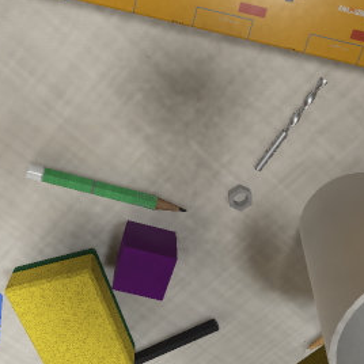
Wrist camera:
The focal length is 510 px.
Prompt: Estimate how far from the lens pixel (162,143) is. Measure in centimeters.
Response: About 29.1 cm from the camera.

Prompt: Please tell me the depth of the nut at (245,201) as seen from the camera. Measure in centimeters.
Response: 30.4 cm.

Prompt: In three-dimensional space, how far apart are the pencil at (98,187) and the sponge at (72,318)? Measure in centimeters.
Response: Best guess: 8.6 cm.

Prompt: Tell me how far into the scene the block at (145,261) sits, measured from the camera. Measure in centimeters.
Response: 28.6 cm, roughly.

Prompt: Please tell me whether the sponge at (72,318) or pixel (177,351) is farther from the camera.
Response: Pixel (177,351), by depth.

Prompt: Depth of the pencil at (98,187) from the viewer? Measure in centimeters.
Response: Looks like 29.1 cm.

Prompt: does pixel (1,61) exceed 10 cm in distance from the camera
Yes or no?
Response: yes

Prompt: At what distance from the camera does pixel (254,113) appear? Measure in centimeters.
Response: Its depth is about 28.6 cm.

